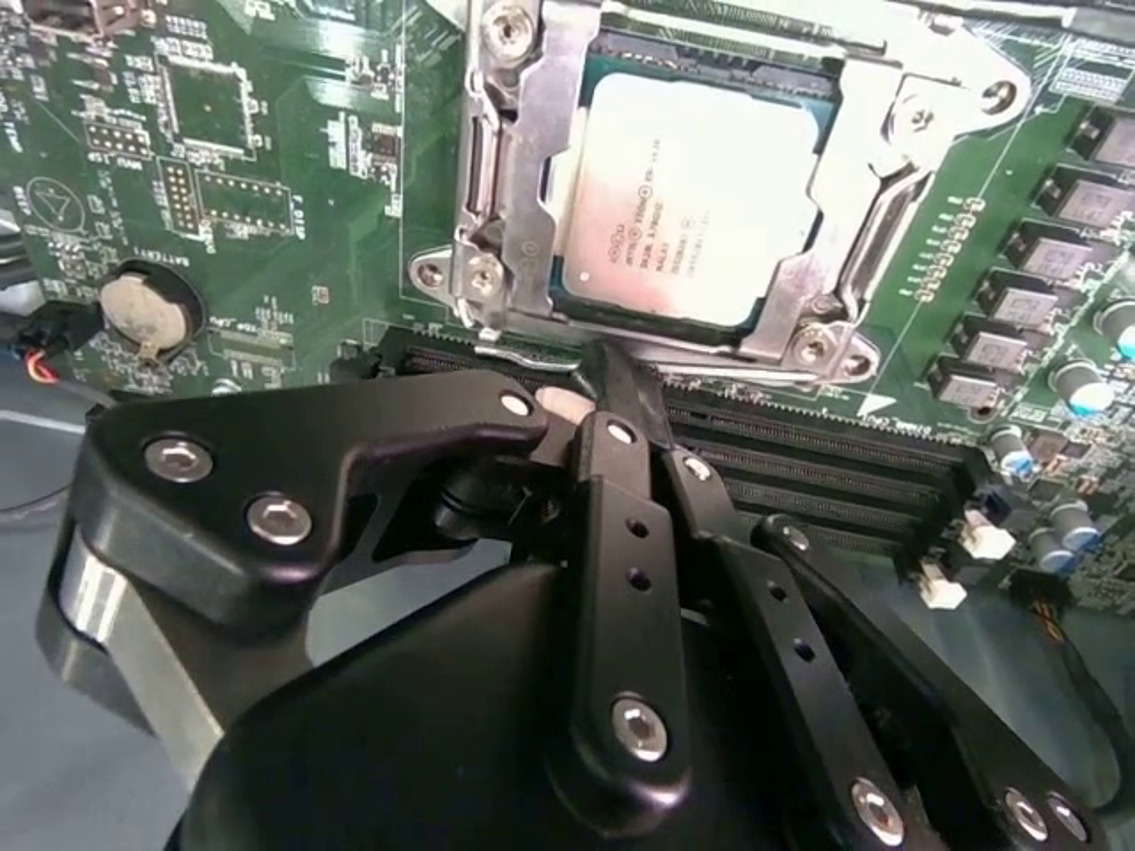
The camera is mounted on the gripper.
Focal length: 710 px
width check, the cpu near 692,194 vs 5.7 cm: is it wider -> no
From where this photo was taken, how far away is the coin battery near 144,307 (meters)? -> approx. 0.161 m
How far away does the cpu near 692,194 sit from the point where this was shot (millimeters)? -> approx. 127 mm
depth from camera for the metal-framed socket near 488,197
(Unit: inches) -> approx. 5.3 in
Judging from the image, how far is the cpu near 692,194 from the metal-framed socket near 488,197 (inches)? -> approx. 1.5 in
